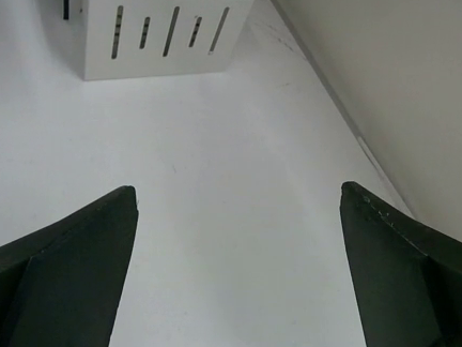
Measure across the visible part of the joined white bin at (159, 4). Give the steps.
Actual size ≈ 23.5 cm
Edges: (69, 5), (252, 0)
Apparent size = √((252 - 69)² + (5 - 0)²) = 183 px
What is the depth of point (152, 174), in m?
0.462
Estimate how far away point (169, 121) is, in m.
0.513
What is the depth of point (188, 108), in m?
0.534
